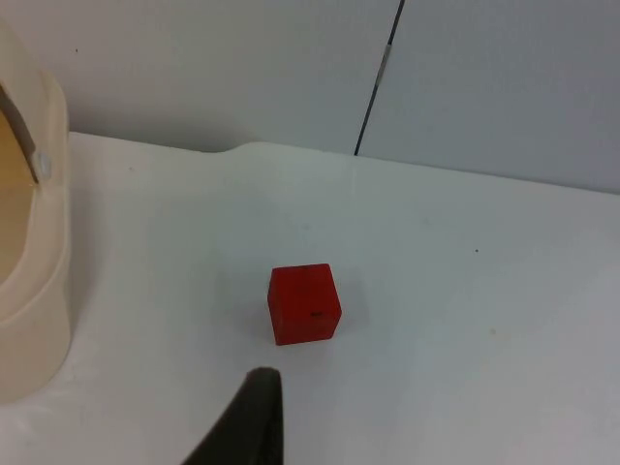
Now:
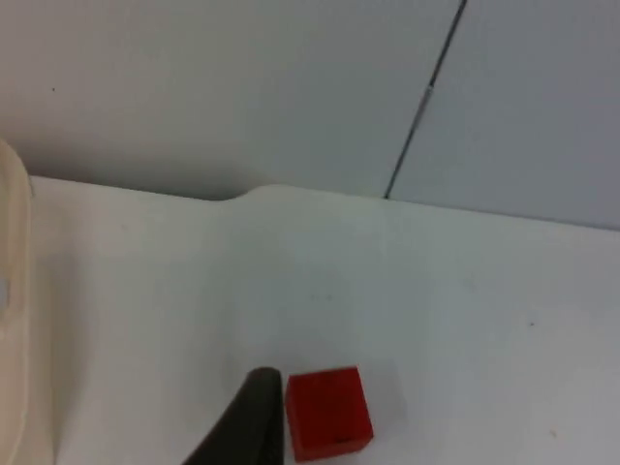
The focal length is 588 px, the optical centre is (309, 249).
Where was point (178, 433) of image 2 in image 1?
[179, 322]
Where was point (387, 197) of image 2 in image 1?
[356, 153]
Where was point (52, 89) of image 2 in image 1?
[78, 48]
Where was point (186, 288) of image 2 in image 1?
[185, 216]
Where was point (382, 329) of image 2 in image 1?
[351, 252]
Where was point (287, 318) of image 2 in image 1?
[271, 241]
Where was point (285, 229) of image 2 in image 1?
[269, 176]
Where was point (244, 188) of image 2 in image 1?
[235, 146]
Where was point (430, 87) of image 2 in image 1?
[389, 45]
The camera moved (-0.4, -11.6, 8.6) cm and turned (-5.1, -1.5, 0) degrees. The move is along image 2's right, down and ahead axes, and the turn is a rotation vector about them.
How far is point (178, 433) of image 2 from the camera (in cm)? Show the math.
Match in image 1: (179, 322)
Lens distortion: small
Corrected for the turn = (179, 322) rotated by (5.1, 1.5, 0) degrees = (196, 269)
Shift in y = 269 - 433 = -164 px
Pixels from centre = 269 - 249 = 20 px
Depth = (focal length · move down - pixels from centre · move ahead) / shift = (588 · (-11.6) - 20 · 8.6) / (-164) = (-6820.8 - 172) / (-164) = -6992.8 / (-164) = 42.6 cm
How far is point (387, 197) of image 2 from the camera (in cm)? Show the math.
Match in image 1: (356, 153)
Lens distortion: small
Corrected for the turn = (356, 153) rotated by (5.1, 1.5, 0) degrees = (373, 98)
Shift in y = 98 - 197 = -99 px
Pixels from centre = 98 - 249 = -151 px
Depth = (focal length · move down - pixels from centre · move ahead) / shift = (588 · (-11.6) - (-151) · 8.6) / (-99) = (-6820.8 - (-1298.6)) / (-99) = -5522.2 / (-99) = 55.8 cm
